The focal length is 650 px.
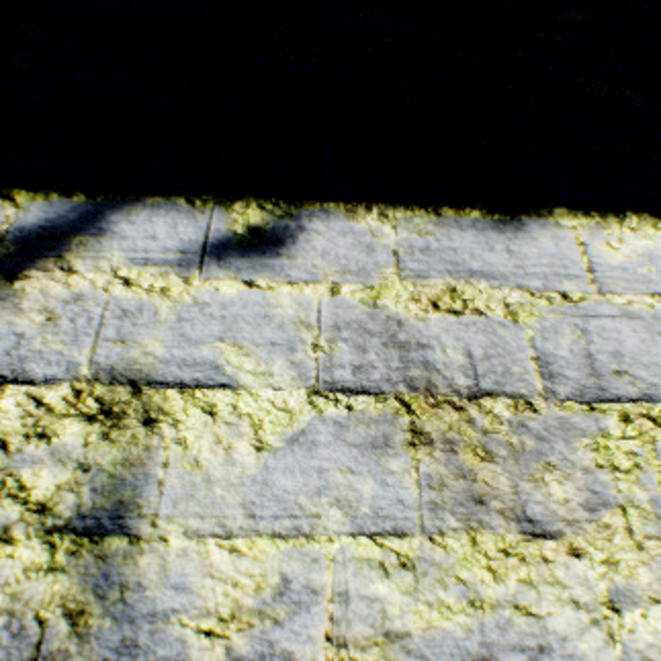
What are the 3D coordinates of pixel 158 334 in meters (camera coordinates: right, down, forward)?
(-0.45, 0.02, 1.74)

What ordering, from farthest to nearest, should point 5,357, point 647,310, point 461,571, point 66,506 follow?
1. point 647,310
2. point 5,357
3. point 66,506
4. point 461,571

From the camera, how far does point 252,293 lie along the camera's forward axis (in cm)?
185

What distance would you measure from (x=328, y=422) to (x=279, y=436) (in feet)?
0.41

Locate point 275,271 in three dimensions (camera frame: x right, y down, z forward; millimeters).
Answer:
(-156, -159, 1915)

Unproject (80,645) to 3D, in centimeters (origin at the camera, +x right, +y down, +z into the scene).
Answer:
(-47, 60, 121)

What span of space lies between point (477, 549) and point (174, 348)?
903 mm

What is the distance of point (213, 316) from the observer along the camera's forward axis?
1.79 meters

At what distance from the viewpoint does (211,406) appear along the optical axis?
1590 millimetres

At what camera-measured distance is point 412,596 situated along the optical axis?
1281 mm

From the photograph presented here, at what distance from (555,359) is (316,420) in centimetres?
66

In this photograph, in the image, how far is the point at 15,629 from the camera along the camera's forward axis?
4.02ft

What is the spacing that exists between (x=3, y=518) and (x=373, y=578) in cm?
80

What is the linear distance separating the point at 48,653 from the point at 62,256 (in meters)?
1.12

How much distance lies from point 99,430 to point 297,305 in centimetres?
61

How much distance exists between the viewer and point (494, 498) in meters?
1.43

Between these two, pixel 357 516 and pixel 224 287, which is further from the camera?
pixel 224 287

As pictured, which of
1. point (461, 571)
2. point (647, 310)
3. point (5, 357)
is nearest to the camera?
point (461, 571)

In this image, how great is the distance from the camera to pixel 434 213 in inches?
83.1

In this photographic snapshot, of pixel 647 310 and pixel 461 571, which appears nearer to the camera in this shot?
pixel 461 571

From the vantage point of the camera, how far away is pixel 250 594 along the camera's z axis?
128cm

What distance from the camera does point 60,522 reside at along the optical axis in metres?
1.38

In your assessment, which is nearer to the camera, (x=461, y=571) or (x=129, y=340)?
(x=461, y=571)
